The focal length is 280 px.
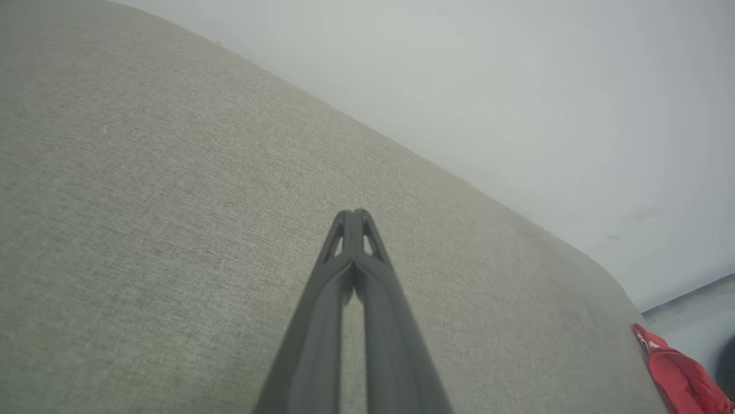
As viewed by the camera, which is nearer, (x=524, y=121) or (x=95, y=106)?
(x=95, y=106)

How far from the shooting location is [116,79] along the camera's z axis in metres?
0.240

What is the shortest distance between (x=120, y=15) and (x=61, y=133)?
0.826 ft

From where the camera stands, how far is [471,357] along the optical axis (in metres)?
0.230

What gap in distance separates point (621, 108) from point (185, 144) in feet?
2.544

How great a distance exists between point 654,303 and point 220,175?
139.1 cm

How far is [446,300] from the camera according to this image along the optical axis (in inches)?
10.13

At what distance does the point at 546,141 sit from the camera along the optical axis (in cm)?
62.7

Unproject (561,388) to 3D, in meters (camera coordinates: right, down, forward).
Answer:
(0.189, 0.186, 0.261)

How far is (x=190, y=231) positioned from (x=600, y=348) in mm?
470

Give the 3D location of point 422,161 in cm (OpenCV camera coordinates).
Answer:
(9.0, -5.6, 45.3)

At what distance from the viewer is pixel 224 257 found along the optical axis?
18.2 cm

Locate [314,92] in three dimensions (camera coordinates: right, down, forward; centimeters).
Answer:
(-11.0, -22.1, 59.9)

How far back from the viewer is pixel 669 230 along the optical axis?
74.9cm

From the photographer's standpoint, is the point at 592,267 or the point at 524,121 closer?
the point at 592,267

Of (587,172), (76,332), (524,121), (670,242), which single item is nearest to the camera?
(76,332)

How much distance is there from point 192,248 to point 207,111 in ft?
0.506

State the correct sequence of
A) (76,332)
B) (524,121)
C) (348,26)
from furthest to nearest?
(524,121), (348,26), (76,332)

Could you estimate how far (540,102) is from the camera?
57.6cm

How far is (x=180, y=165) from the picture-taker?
212 millimetres

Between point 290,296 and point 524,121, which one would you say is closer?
point 290,296

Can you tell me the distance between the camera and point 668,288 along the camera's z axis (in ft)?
2.917

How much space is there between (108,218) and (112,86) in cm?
14.3
